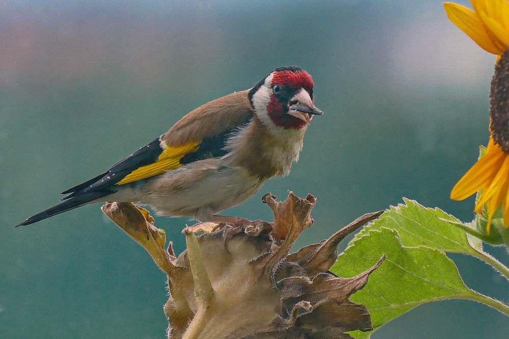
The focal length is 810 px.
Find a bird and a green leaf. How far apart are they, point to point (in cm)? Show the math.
Bird: at (209, 155), depth ≈ 32.4 cm
Green leaf: at (423, 228), depth ≈ 27.9 cm
Difference in the image plane ≈ 8.1 cm
Depth difference = 32.4 − 27.9 = 4.5 cm
Straight-line distance = √(difference in the image plane² + depth difference²) = √(8.1² + 4.5²) = 9.3 cm
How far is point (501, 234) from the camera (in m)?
0.244
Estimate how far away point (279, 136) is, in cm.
31.7
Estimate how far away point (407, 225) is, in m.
0.284
